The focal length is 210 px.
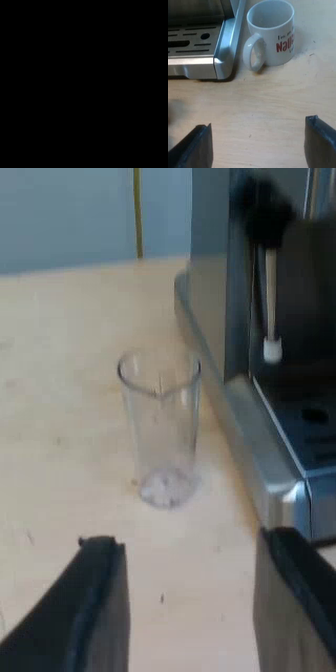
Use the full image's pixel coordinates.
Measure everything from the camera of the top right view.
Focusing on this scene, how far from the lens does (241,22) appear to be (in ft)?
1.589

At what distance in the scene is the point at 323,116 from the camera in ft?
1.134

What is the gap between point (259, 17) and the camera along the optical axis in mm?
414

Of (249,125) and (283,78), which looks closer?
(249,125)

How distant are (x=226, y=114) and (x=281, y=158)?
0.400 ft

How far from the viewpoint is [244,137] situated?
13.60 inches

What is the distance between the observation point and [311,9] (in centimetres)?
51.3

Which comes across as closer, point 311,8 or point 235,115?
point 235,115

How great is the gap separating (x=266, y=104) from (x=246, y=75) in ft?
0.261

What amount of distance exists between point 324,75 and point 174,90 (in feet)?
0.953

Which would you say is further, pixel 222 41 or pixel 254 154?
pixel 222 41

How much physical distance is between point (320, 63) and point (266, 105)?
13.5 centimetres

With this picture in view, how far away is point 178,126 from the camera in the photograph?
0.379 metres

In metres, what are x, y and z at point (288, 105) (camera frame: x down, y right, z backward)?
(0.038, 0.063, -0.367)

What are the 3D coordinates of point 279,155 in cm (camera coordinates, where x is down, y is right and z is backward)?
(10.7, 4.1, -31.9)

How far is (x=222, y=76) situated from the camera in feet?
1.319

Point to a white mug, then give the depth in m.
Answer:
(272,33), 0.358 m

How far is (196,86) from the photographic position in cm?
42.8
